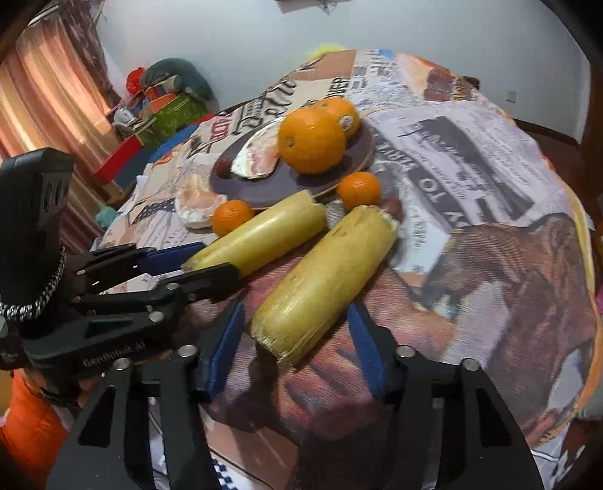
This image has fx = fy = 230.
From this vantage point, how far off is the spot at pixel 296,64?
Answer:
Approx. 44.4 in.
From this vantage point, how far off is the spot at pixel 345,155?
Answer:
Approx. 8.8 in.
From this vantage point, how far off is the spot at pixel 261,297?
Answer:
Approx. 6.0 in.
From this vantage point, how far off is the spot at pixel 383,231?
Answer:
Approx. 5.1 in.
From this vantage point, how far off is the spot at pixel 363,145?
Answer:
Approx. 8.4 in.
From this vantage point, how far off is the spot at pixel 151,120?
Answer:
Approx. 46.1 in.
